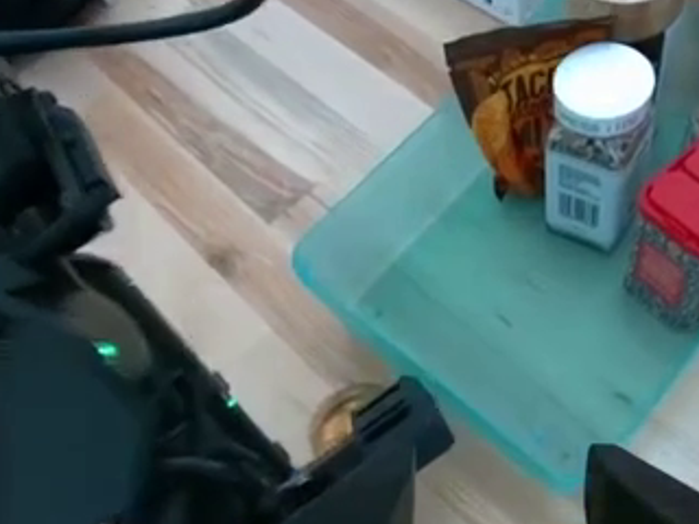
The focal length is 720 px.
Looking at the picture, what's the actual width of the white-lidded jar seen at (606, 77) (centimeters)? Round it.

5 centimeters

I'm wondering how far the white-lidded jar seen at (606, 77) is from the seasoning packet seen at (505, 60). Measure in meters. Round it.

0.05 meters

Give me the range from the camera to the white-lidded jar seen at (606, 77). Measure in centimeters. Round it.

32 centimeters

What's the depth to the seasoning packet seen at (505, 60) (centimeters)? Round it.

33 centimeters

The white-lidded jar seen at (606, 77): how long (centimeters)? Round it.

10 centimeters

